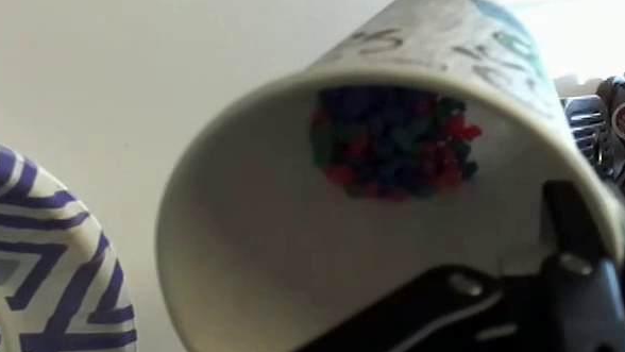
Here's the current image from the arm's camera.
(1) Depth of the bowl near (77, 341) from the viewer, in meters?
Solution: Estimated at 0.287 m.
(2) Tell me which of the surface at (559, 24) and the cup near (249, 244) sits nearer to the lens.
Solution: I'd say the cup near (249, 244).
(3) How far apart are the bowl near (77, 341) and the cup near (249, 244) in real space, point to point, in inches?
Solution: They're about 5.1 in apart.
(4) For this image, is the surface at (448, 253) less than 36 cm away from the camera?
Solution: Yes.
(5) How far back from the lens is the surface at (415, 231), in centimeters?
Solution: 21.0 cm from the camera.
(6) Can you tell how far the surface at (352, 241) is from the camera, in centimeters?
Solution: It's about 20.4 cm away.
